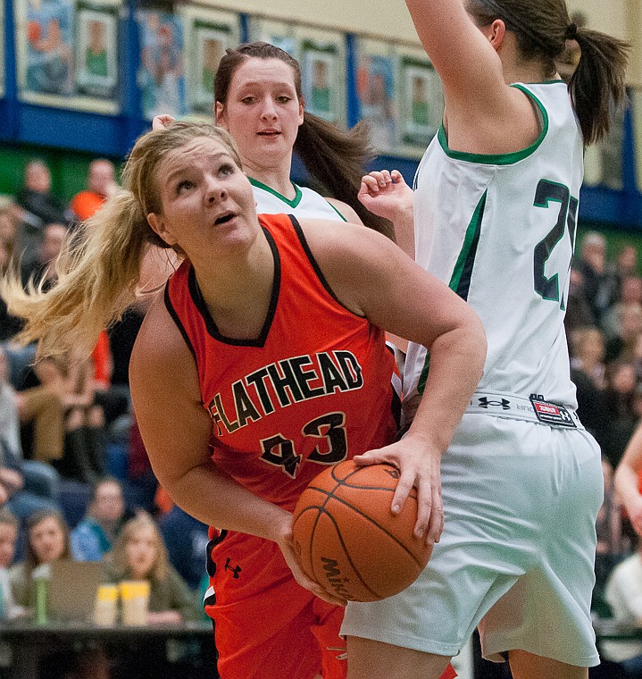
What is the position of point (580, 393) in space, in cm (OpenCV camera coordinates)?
(230, 48, 1871)

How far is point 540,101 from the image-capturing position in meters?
4.97

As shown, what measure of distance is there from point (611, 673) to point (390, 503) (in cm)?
822

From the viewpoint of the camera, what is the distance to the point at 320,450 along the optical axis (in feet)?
16.5

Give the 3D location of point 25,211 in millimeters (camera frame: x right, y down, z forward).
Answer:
(-2273, -986, 16273)

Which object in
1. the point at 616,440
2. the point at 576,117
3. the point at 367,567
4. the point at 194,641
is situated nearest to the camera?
the point at 367,567

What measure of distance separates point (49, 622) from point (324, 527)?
6.69m

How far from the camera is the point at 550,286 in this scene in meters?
4.96

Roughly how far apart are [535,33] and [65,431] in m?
10.2

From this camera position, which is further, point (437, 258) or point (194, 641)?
point (194, 641)

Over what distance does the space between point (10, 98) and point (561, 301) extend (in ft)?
50.0

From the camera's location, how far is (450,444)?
15.6ft

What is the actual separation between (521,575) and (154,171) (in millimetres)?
1263

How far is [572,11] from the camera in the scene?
26.1 metres

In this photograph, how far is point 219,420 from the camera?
4976 mm

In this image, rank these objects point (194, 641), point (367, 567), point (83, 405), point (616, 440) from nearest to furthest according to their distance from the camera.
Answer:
point (367, 567) < point (194, 641) < point (83, 405) < point (616, 440)

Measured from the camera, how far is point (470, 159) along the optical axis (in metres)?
4.88

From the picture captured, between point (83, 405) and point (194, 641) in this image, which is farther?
point (83, 405)

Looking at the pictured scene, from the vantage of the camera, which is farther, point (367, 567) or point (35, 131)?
point (35, 131)

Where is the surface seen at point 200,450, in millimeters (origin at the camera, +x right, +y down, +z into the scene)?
(-295, 272, 5170)

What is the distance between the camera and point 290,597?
216 inches

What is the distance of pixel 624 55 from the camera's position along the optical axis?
5.29 meters

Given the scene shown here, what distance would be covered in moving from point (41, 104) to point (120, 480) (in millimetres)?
5708
